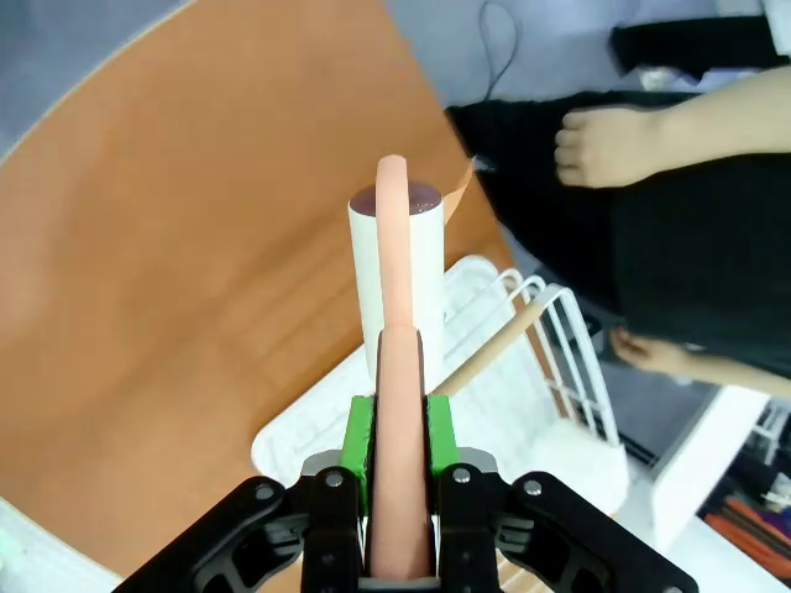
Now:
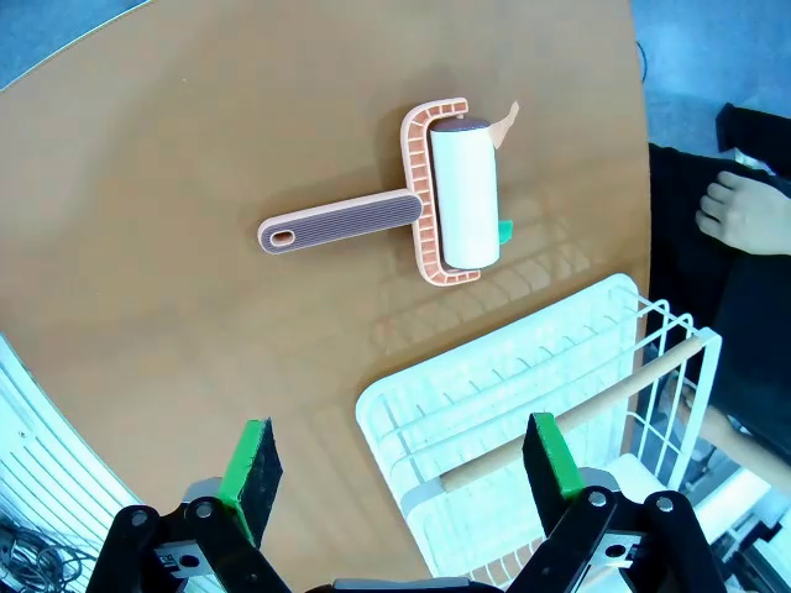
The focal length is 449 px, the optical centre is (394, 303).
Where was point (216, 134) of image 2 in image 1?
[53, 274]
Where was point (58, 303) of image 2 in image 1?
[0, 435]
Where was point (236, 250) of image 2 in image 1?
[102, 357]
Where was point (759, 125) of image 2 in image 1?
[651, 37]
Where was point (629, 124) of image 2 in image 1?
[420, 112]
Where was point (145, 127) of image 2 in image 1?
[5, 288]
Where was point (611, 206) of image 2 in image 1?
hidden
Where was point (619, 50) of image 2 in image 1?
[382, 47]
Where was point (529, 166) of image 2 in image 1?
[322, 196]
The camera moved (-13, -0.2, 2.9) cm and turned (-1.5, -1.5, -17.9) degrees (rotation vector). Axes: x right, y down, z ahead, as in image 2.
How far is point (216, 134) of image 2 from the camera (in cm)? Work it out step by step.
Same point in image 1: (53, 274)
Lens distortion: too large to triangulate
Depth ≈ 26.4 cm
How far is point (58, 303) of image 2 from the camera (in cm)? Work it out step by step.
Same point in image 1: (0, 435)
Lens distortion: too large to triangulate
Depth ≈ 27.2 cm
